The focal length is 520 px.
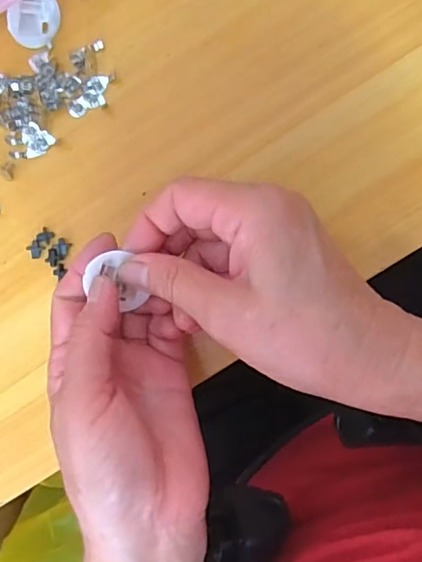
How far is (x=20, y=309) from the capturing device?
312 millimetres

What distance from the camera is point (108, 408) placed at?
221 mm

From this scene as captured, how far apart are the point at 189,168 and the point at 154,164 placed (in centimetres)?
2.1

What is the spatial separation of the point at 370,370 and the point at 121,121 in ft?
0.67

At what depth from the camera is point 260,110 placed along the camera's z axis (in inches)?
11.71

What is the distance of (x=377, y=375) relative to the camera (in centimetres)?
19.6

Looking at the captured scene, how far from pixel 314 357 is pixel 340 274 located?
3.4 cm

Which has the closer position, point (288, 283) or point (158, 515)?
point (288, 283)

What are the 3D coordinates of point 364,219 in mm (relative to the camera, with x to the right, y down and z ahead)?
(87, -35, 295)

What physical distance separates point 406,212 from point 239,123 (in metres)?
0.11

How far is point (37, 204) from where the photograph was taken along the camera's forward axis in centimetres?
31.0

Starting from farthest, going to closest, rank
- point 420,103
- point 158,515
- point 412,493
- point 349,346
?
point 420,103 > point 412,493 > point 158,515 > point 349,346

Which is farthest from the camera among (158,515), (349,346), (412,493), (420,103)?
(420,103)

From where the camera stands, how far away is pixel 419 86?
0.952 feet

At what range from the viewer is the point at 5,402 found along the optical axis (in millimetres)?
316

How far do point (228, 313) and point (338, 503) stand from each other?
0.478ft

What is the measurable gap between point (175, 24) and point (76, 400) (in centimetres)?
22.2

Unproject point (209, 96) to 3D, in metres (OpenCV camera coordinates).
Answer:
(-0.001, -0.109, 0.300)

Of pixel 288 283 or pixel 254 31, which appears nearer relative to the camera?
pixel 288 283

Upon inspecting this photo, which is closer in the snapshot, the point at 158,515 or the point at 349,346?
the point at 349,346

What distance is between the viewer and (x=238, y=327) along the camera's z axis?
0.664 feet

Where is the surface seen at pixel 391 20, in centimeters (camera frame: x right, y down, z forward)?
(10.3, -14.9, 29.1)

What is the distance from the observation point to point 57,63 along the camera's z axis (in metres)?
0.30
